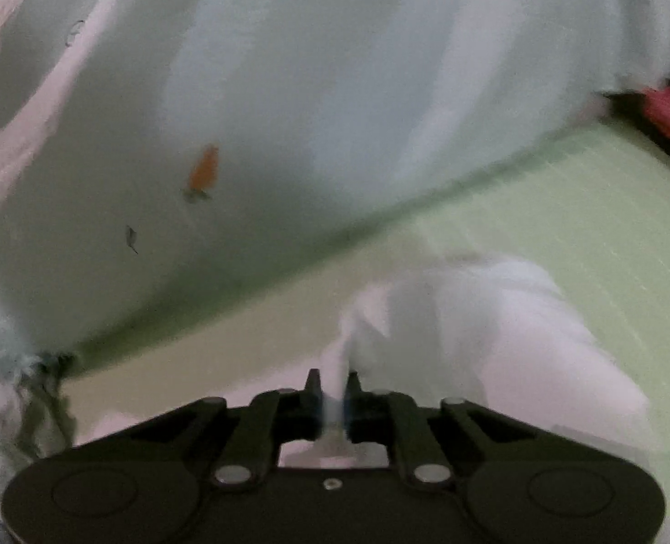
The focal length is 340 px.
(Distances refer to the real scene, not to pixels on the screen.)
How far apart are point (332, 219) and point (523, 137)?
240mm

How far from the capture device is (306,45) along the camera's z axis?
234 millimetres

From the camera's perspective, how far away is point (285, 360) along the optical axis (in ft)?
1.058

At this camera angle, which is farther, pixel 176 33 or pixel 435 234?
pixel 435 234

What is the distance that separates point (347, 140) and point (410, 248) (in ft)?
0.411

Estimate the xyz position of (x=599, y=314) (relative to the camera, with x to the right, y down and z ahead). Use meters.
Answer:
(0.200, 0.029, 0.197)

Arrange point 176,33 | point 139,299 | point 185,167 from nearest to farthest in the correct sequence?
point 176,33
point 185,167
point 139,299

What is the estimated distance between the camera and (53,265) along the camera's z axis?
318mm

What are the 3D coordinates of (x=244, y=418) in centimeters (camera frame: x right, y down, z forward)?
(-2.3, 3.6, 7.6)

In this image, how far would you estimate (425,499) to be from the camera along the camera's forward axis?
0.151 feet

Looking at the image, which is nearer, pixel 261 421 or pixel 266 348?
pixel 261 421

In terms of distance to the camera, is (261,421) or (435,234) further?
(435,234)

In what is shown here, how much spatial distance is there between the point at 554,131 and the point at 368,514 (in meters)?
0.430

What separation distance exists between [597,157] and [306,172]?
13.88 inches

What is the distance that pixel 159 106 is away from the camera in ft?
0.790

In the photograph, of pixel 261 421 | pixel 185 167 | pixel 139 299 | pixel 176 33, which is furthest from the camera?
pixel 139 299

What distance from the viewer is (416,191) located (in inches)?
13.89

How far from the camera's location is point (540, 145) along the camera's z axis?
0.334 m

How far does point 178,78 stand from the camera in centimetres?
22.8

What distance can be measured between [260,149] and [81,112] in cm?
18.3

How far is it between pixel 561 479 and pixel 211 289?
44.1cm

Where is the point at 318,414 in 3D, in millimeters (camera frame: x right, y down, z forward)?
(-5, 42, 93)

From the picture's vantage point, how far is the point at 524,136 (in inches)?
12.45
